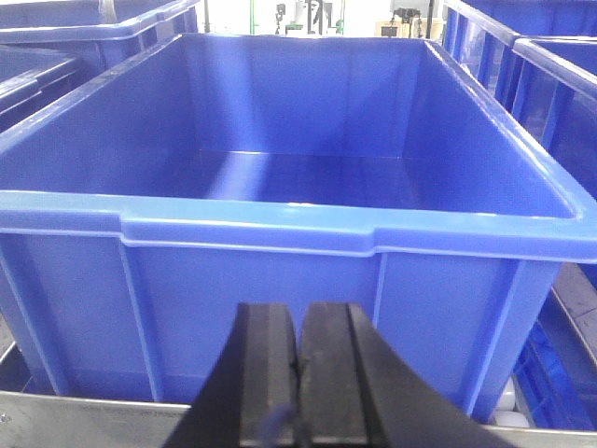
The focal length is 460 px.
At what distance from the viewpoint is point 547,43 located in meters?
0.632

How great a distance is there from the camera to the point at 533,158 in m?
0.288

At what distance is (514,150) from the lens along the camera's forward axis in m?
0.309

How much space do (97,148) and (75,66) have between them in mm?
179

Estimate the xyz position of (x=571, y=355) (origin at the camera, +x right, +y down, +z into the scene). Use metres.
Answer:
(0.220, 0.118, 0.376)

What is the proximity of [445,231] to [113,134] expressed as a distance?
326 millimetres

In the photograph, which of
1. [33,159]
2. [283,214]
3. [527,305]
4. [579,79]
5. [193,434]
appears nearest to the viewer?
[193,434]

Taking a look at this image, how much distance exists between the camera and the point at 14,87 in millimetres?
412

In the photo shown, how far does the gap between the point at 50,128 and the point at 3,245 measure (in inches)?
4.56

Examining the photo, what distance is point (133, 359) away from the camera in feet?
0.961

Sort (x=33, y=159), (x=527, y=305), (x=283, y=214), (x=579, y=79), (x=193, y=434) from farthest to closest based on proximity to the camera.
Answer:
(x=579, y=79) → (x=33, y=159) → (x=527, y=305) → (x=283, y=214) → (x=193, y=434)

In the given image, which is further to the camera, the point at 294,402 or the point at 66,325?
the point at 66,325

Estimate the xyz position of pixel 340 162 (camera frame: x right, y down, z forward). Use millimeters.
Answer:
(62, -68, 671)

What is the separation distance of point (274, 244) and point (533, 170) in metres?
0.168

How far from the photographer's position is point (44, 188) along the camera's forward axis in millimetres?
325

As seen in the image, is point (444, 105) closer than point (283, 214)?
No

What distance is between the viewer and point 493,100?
0.389 m

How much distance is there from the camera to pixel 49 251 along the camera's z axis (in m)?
0.250

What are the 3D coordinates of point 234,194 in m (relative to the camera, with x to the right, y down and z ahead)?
(-0.081, -0.019, 0.587)

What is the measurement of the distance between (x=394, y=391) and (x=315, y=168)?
58.4cm

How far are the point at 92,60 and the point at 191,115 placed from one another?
0.153m

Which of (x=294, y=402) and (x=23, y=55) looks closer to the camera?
(x=294, y=402)

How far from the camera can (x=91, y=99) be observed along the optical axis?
1.277 feet
